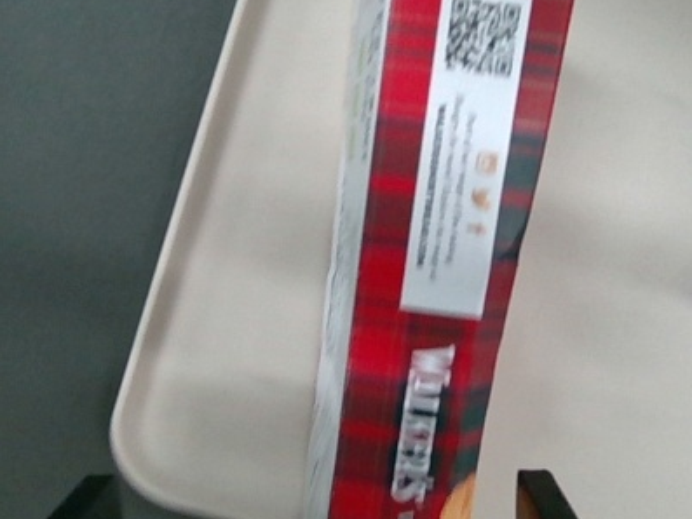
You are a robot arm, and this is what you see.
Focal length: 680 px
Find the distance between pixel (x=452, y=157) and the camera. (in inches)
Its depth is about 5.9 inches.
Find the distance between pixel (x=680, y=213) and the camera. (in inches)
Its depth is about 10.3 inches.
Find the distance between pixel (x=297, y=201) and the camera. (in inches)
Its depth is about 10.0 inches.
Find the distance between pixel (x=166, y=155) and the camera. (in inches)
Its depth is about 9.7 inches.
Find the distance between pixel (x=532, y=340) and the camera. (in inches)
Its depth is about 10.8 inches.
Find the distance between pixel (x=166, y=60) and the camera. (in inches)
Its depth is about 9.4 inches.
